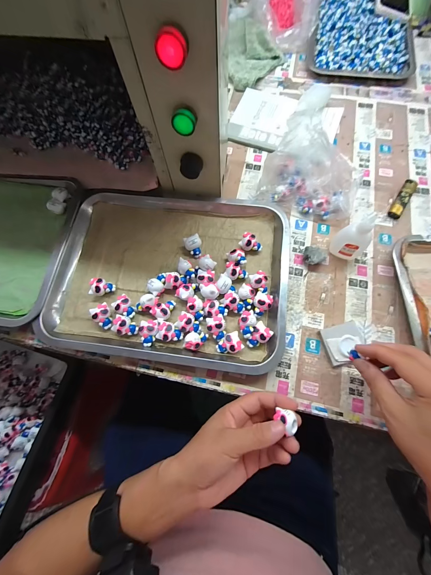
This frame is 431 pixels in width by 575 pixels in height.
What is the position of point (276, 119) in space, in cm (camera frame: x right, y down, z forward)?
(11.5, -31.8, 44.9)

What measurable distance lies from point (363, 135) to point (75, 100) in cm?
53.5

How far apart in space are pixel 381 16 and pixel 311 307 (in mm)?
628

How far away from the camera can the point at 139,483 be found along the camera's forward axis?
243mm

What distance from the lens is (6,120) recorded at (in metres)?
0.455

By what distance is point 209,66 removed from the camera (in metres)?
0.227

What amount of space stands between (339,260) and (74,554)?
478mm

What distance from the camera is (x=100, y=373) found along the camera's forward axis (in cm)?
57.6

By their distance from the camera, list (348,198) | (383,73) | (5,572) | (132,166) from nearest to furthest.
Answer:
1. (5,572)
2. (348,198)
3. (132,166)
4. (383,73)

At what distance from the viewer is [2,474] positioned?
0.493m

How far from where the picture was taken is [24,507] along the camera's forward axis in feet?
1.510

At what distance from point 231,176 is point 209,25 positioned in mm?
230

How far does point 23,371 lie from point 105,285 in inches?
16.12

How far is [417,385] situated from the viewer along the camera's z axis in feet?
0.718

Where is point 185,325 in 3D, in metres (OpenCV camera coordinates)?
(-0.040, 0.051, 0.318)

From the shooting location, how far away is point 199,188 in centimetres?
38.0

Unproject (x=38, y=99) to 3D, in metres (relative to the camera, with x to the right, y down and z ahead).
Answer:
(-0.326, -0.345, 0.436)

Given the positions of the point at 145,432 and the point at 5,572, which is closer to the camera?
the point at 5,572

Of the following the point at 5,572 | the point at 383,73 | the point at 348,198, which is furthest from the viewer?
the point at 383,73

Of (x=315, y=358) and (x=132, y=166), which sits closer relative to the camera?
(x=315, y=358)

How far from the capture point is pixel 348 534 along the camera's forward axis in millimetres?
780

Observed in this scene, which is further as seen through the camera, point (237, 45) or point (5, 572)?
point (237, 45)

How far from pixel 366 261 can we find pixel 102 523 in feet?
1.525
